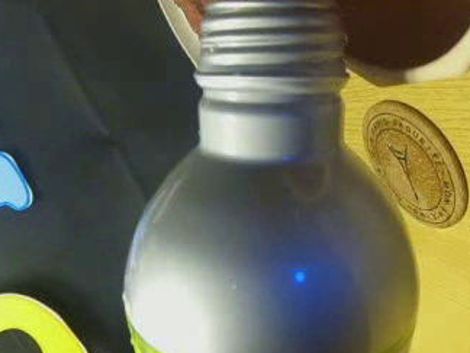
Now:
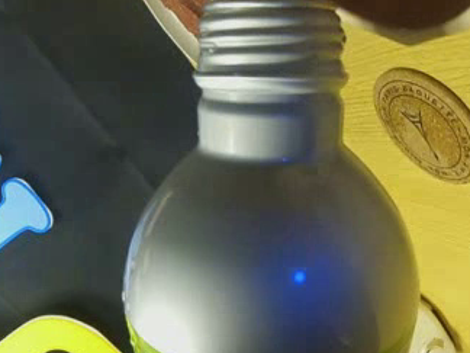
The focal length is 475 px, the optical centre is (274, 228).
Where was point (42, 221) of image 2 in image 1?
[21, 199]
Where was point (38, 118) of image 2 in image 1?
[35, 96]
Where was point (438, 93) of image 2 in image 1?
[427, 133]
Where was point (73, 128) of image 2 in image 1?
[67, 111]
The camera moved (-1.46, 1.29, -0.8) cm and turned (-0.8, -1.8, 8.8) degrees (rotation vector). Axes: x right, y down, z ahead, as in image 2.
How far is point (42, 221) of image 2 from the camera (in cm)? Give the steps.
In image 1: (21, 199)
Lens distortion: too large to triangulate
Depth ≈ 72.1 cm
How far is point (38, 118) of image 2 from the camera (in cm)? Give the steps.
In image 1: (35, 96)
Lens distortion: too large to triangulate
Depth ≈ 68.2 cm
